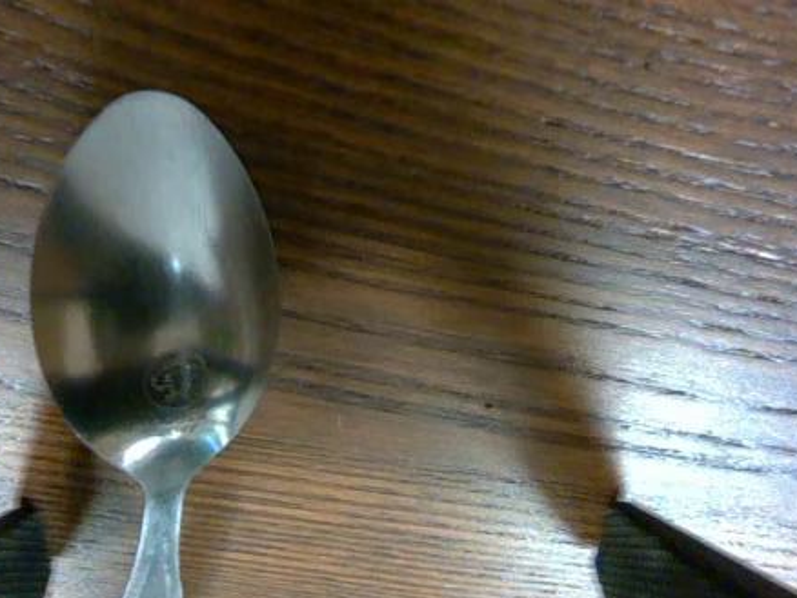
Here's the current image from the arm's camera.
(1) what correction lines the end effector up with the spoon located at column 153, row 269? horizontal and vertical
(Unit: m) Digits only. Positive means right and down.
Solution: [-0.019, -0.049]
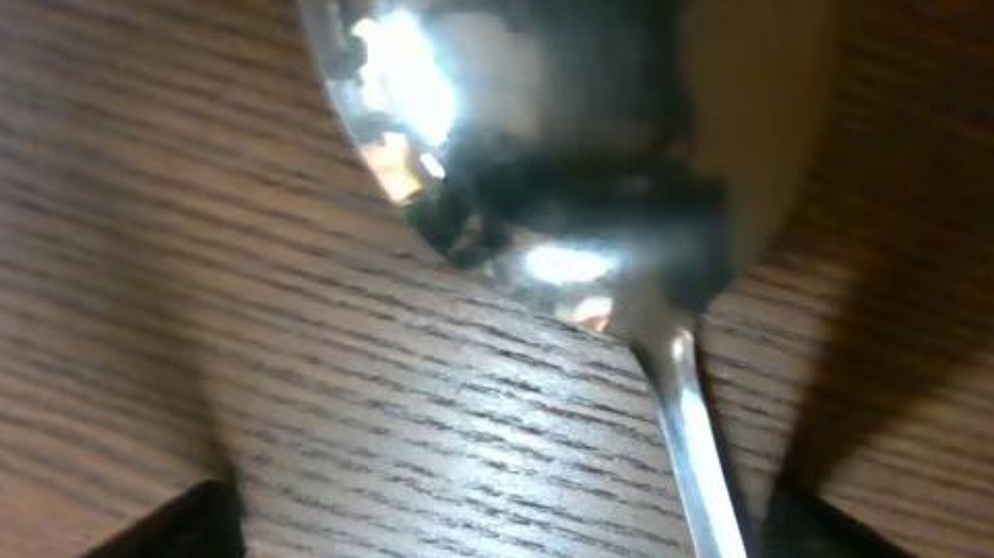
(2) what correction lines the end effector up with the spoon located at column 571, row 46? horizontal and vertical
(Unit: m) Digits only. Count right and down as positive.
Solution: [+0.007, -0.064]
